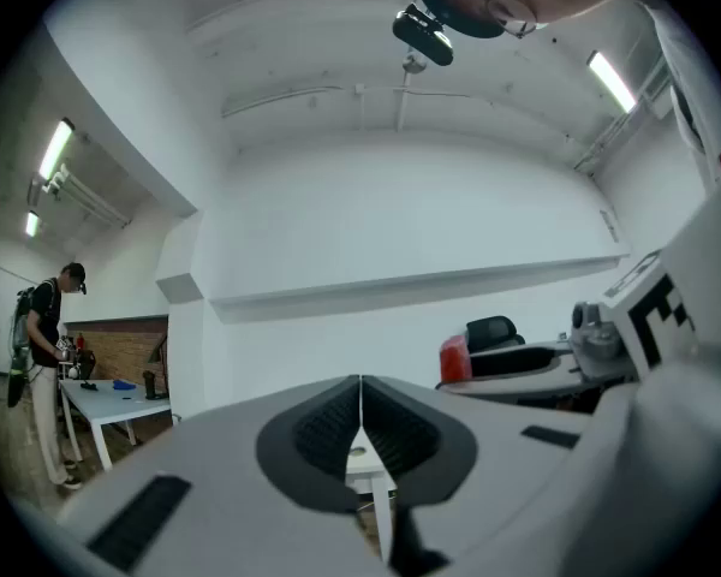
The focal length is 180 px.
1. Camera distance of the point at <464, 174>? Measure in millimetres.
Maybe 1242 mm.
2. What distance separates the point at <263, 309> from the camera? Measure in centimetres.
Depth: 114.4 cm.
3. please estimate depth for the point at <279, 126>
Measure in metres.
Depth: 1.296 m.
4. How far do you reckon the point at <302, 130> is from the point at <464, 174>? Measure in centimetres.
155.2 cm
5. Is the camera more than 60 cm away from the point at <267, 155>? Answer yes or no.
Yes.
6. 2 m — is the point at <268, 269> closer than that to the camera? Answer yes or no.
Yes.
